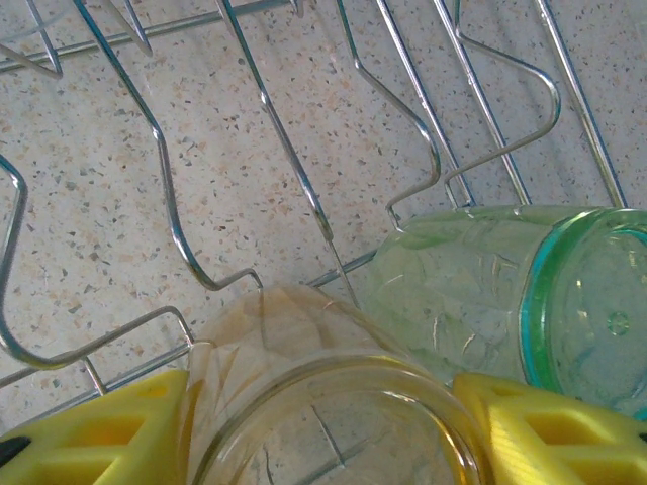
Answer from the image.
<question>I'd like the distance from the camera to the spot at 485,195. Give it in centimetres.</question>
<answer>21.1 centimeters.</answer>
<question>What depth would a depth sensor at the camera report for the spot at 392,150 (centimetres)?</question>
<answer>19.7 centimeters.</answer>
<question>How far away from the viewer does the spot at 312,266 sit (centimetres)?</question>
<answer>17.9 centimeters.</answer>
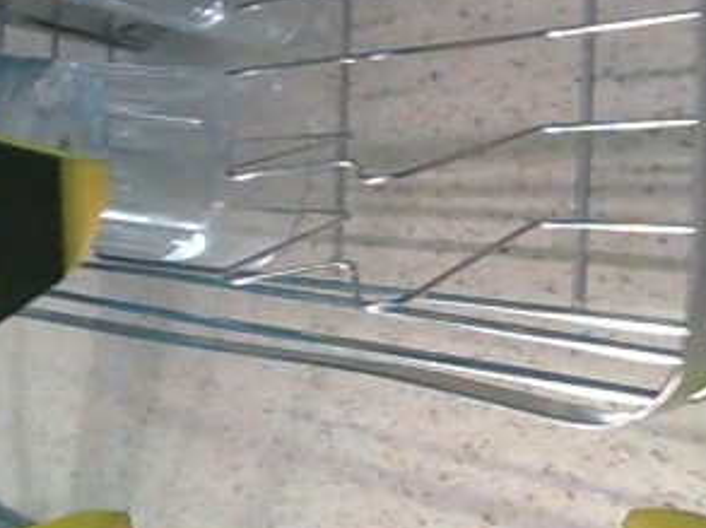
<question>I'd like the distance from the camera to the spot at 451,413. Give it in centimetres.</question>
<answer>35.9 centimeters.</answer>
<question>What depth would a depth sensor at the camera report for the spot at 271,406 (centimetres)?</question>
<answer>43.9 centimeters.</answer>
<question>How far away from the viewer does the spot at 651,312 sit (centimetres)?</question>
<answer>29.8 centimeters.</answer>
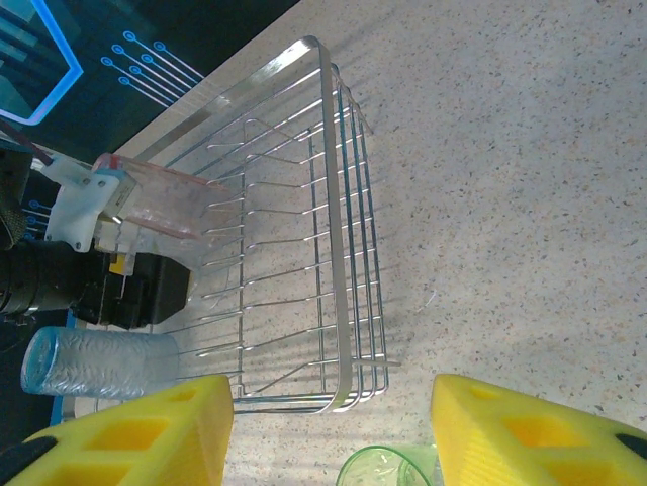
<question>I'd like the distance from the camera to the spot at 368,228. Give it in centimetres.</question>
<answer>38.8 centimeters.</answer>
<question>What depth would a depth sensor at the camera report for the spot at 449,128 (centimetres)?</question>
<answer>36.1 centimeters.</answer>
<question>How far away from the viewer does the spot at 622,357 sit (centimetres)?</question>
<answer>24.4 centimeters.</answer>
